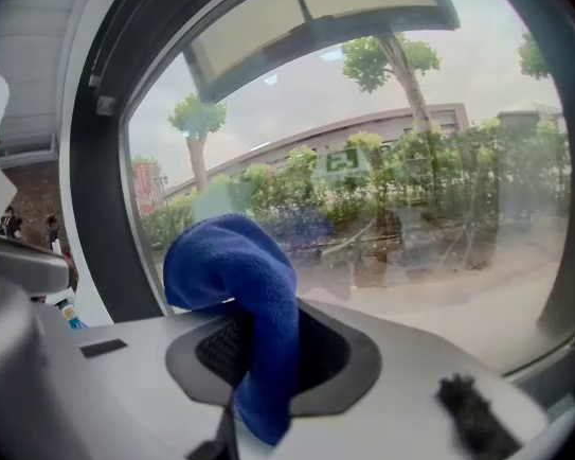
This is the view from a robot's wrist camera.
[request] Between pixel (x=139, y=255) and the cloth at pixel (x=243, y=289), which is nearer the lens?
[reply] cloth at pixel (x=243, y=289)
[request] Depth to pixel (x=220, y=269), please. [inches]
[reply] 3.2
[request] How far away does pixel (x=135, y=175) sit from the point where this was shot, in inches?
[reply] 10.4
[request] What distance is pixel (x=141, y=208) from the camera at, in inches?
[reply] 11.3
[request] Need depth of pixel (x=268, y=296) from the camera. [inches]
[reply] 2.9
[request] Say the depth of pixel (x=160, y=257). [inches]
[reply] 12.5
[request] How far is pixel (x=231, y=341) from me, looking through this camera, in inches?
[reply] 2.8
